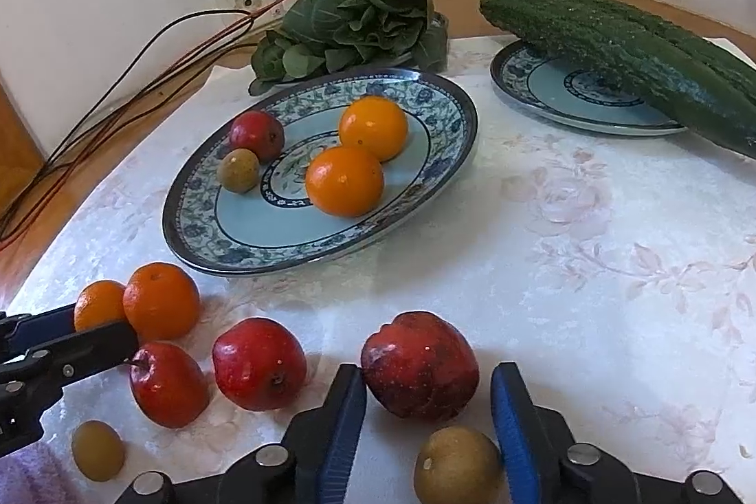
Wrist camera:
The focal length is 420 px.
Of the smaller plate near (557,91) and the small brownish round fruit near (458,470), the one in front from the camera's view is the small brownish round fruit.
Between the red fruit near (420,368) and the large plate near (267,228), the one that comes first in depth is the red fruit.
